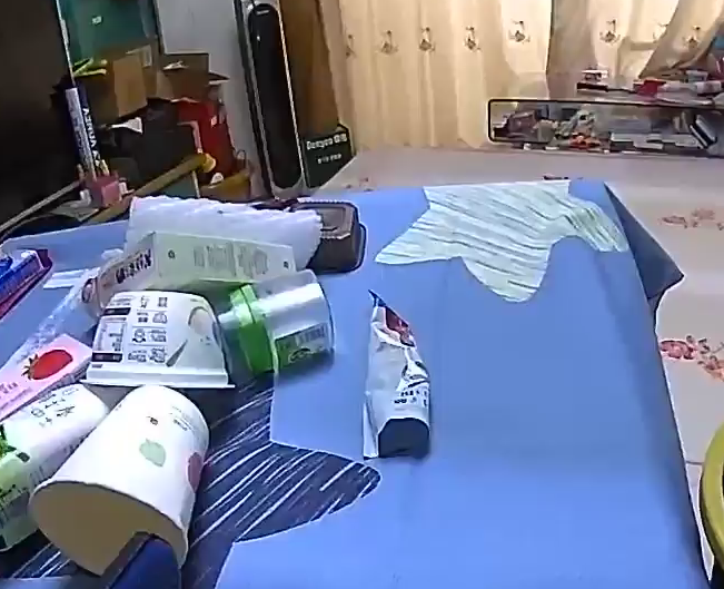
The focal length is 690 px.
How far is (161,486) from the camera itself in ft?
0.948

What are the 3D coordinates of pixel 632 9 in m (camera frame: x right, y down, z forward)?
(1.092, -1.226, 2.548)

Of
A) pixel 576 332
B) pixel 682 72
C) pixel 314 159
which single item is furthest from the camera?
pixel 314 159

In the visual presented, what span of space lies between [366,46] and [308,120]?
1.447 feet

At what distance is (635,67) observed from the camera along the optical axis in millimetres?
2645

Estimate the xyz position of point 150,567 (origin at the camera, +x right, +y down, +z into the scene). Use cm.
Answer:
(-3.5, 4.3, 10.0)

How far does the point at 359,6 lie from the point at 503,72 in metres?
0.711

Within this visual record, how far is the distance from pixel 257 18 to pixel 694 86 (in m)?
1.692

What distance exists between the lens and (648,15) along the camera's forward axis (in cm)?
253.0

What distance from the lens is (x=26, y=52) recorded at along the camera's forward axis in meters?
1.952

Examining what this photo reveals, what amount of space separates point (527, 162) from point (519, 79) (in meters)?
0.598

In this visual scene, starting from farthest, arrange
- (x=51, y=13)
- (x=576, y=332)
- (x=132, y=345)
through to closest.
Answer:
(x=51, y=13), (x=576, y=332), (x=132, y=345)

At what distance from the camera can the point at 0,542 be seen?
303 mm

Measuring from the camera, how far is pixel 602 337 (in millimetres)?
414

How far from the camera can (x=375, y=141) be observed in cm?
315.7

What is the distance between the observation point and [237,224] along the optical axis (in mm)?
449

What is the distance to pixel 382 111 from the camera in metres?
3.089

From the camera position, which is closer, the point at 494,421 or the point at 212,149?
the point at 494,421

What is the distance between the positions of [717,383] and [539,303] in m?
0.866

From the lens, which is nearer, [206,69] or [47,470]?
[47,470]

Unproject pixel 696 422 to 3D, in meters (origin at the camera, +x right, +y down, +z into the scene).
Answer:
(0.564, 0.213, 1.047)

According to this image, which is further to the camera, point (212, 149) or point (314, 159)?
point (314, 159)

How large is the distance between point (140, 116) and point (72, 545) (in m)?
2.208
